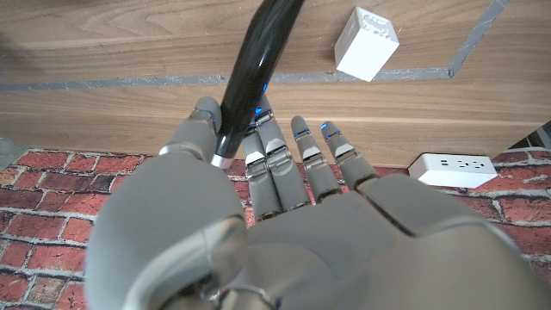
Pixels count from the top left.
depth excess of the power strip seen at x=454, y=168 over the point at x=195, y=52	10.5 cm
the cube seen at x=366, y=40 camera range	23.2 cm
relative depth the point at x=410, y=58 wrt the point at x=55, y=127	-28.7 cm
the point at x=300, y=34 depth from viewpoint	28.5 cm
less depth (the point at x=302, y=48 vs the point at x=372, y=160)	the point at x=302, y=48
